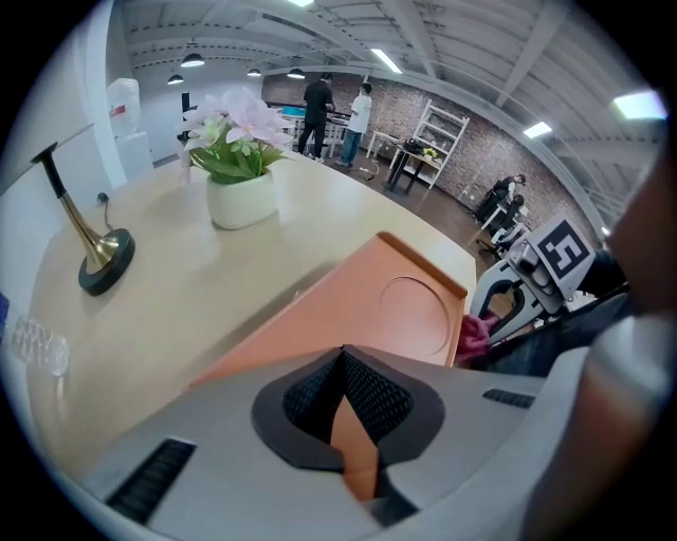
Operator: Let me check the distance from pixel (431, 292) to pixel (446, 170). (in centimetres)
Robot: 500.9 cm
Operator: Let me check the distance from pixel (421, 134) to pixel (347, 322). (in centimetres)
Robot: 506.2 cm
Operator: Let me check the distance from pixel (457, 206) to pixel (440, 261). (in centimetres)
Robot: 463.4 cm
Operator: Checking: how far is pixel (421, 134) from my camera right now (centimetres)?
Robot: 313.8 cm
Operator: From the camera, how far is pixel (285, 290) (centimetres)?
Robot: 20.2 cm
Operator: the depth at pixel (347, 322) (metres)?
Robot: 0.127 m
